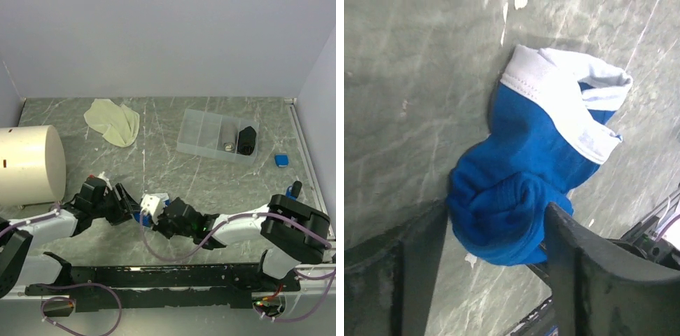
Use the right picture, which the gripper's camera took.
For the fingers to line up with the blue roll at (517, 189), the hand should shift 1.2 cm to the right.
